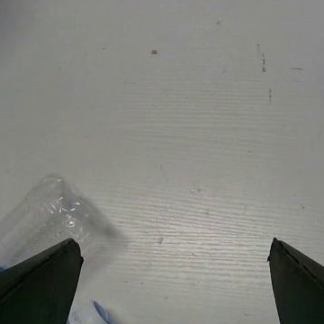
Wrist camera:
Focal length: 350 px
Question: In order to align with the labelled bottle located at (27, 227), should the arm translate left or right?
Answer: left

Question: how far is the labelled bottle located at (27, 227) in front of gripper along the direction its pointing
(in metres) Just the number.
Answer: 0.11

